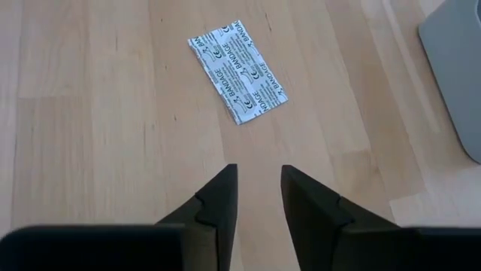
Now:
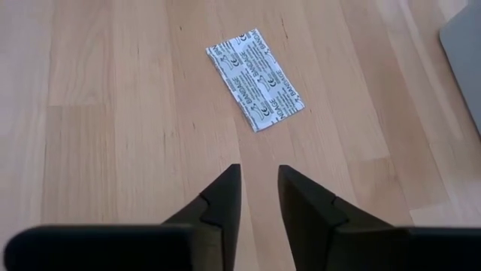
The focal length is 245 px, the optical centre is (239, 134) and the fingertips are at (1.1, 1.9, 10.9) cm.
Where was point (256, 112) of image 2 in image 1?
[239, 105]
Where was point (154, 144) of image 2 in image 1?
[133, 138]
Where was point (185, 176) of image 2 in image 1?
[166, 171]
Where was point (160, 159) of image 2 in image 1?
[140, 153]
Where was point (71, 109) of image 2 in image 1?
[44, 101]
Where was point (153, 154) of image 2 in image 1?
[133, 148]
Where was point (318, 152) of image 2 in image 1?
[301, 144]
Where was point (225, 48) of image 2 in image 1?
[207, 40]
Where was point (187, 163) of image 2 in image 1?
[168, 157]
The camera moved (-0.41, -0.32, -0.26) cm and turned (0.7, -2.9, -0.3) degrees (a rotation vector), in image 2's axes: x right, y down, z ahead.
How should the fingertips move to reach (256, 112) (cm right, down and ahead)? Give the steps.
Same point in image 1: (239, 105)
Lens distortion: small
Corrected for the turn = (239, 105) rotated by (-0.7, 2.9, 0.3) degrees = (252, 108)
Disparity in x = 252 − 256 = -4 px, too small to triangulate
Depth ≈ 21.1 cm
Right of the camera = (x − centre x) × depth ÷ focal length = (256 − 239) × 21.1 ÷ 245 = 1.5 cm
Down from the camera = (y − centre y) × depth ÷ focal length = (112 − 134) × 21.1 ÷ 245 = -1.9 cm
Offset = (right, down, depth) − fingertips = (1.5, -1.9, 21.1) − (1.1, 1.9, 10.9) = (0.4, -3.8, 10.2) cm
Between the fingers? no
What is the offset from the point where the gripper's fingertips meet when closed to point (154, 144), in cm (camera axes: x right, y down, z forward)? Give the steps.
Same point in image 1: (133, 138)
Lens distortion: small
Corrected for the turn = (133, 138) rotated by (-0.7, 2.9, 0.3) degrees = (147, 140)
Disparity in x = 147 − 154 = -7 px, too small to triangulate
Depth ≈ 18.8 cm
Right of the camera = (x − centre x) × depth ÷ focal length = (154 − 239) × 18.8 ÷ 245 = -6.5 cm
Down from the camera = (y − centre y) × depth ÷ focal length = (144 − 134) × 18.8 ÷ 245 = 0.8 cm
Offset = (right, down, depth) − fingertips = (-6.5, 0.8, 18.8) − (1.1, 1.9, 10.9) = (-7.6, -1.1, 7.9) cm
Between the fingers? no
